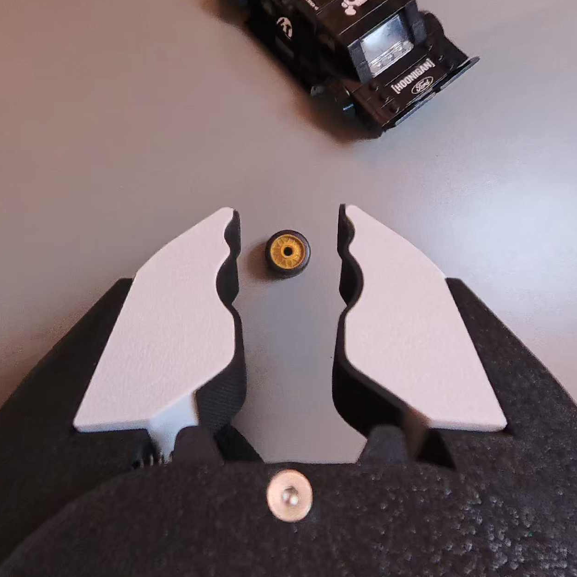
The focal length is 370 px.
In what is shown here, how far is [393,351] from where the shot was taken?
7.7 centimetres

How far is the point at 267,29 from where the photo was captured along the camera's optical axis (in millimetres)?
203

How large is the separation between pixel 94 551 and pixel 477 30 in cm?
29.3

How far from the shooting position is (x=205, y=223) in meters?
0.11

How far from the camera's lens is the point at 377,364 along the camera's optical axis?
75 mm

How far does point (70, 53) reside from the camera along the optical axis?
20.9 centimetres

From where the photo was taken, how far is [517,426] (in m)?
0.07

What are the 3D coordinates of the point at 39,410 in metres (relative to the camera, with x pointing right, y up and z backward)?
(-0.043, -0.020, -0.068)

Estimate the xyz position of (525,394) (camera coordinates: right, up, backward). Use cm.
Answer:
(4.2, -1.8, -6.9)

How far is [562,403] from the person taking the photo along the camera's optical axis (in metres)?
0.07

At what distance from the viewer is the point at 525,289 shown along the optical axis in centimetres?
20.2

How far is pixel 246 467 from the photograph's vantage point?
5.8 cm

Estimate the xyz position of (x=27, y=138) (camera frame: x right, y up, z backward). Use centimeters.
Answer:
(-15.2, 9.0, -20.6)
